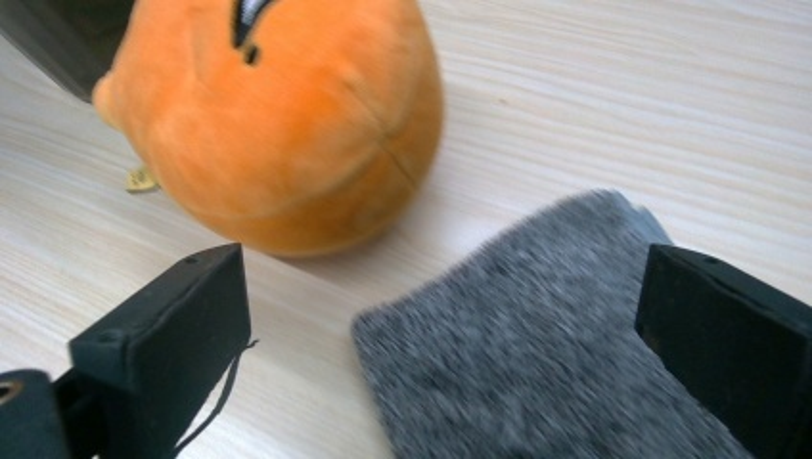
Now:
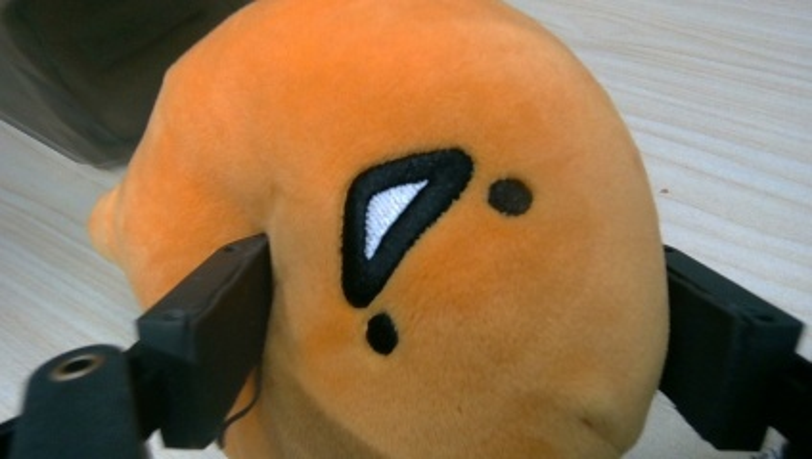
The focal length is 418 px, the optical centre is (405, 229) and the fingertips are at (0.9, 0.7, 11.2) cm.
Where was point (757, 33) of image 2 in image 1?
[572, 11]
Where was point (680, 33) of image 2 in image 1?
[524, 11]
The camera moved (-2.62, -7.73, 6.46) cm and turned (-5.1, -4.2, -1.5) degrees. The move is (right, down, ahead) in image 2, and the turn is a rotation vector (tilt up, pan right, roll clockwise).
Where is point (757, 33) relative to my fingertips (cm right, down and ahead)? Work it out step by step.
In image 1: (572, 11)
Lens distortion: small
Without the rotation = (572, 11) rotated by (5.1, 4.2, 1.5) degrees = (626, -42)
Disparity in x = 626 - 757 = -131 px
Pixels from centre = 626 - 405 = 221 px
Depth = (focal length * move right - pixels from centre * move ahead) / disparity = (418 * (-2.62) - 221 * 6.46) / (-131) = (-1095.16 - 1427.66) / (-131) = -2522.82 / (-131) = 19.3 cm
Right of the camera ~ 16.4 cm
Down from the camera ~ -9.1 cm
From the fingertips = (right, down, depth) - fingertips = (16.4, -9.1, 19.3) - (0.9, 0.7, 11.2) = (15.5, -9.8, 8.1) cm
Between the fingers? no
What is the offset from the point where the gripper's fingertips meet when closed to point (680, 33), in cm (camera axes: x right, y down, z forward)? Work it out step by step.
In image 1: (524, 11)
Lens distortion: small
Without the rotation = (524, 11) rotated by (5.1, 4.2, 1.5) degrees = (572, -41)
Disparity in x = 572 - 680 = -108 px
Pixels from centre = 572 - 405 = 167 px
Depth = (focal length * move right - pixels from centre * move ahead) / disparity = (418 * (-2.62) - 167 * 6.46) / (-108) = (-1095.16 - 1078.82) / (-108) = -2173.98 / (-108) = 20.1 cm
Right of the camera ~ 13.4 cm
Down from the camera ~ -9.6 cm
From the fingertips = (right, down, depth) - fingertips = (13.4, -9.6, 20.1) - (0.9, 0.7, 11.2) = (12.5, -10.3, 8.9) cm
Between the fingers? no
